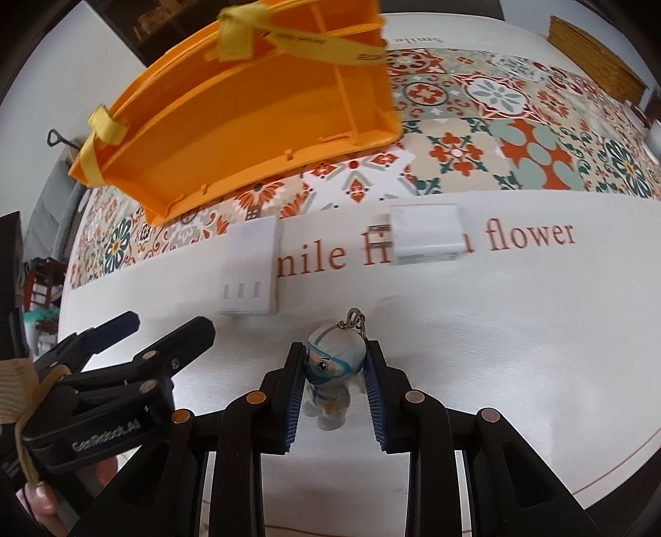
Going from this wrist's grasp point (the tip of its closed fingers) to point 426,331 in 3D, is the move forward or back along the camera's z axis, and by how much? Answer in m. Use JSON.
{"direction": "forward", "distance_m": 0.023}

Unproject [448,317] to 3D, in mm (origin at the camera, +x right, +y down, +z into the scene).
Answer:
(73, 21, 151)

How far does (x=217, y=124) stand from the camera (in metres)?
0.153

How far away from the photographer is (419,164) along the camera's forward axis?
18.5 centimetres

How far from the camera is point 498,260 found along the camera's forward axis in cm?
15.1

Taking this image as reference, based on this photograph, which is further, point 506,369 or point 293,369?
point 506,369

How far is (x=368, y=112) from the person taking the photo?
166 millimetres

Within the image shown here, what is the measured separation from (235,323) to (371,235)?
0.124 meters

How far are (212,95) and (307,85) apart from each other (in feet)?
0.218

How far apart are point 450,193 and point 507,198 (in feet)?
0.162

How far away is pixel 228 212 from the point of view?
0.224 m

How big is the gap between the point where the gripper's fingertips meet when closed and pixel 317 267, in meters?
0.074

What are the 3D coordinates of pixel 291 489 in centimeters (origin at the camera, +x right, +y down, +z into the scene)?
(-3.2, 15.2, 14.2)

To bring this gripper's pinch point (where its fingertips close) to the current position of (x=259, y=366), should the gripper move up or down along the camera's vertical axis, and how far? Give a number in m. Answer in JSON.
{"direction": "down", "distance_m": 0.023}

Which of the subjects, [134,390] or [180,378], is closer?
[134,390]

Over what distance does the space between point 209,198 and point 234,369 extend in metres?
0.159

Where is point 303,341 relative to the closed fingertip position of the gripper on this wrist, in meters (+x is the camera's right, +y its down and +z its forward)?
(-0.022, 0.003, 0.042)

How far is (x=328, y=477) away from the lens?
0.459ft

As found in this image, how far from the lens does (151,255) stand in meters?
0.245

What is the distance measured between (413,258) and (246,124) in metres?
0.160

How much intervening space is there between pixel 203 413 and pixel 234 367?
5.6 centimetres

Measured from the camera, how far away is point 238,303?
6.89 inches

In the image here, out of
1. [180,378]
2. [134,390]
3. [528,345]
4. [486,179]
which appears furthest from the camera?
[180,378]

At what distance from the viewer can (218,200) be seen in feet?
0.765

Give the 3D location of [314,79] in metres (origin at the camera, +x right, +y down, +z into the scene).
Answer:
(-0.014, -0.139, 0.131)

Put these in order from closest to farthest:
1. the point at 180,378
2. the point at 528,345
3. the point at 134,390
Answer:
1. the point at 134,390
2. the point at 528,345
3. the point at 180,378

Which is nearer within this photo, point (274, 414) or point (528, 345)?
point (274, 414)
